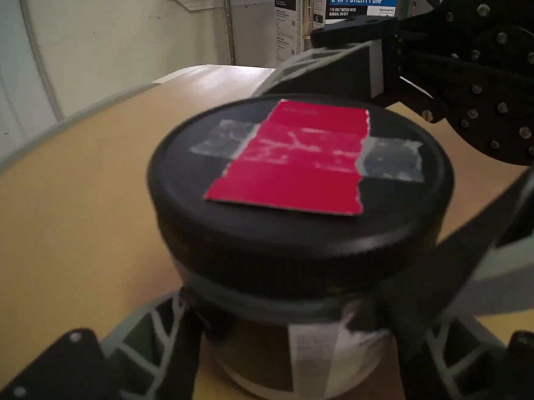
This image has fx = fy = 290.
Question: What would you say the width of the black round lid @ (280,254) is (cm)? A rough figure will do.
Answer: 6 centimeters

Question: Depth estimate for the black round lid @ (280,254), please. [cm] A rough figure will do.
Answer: 5 centimeters

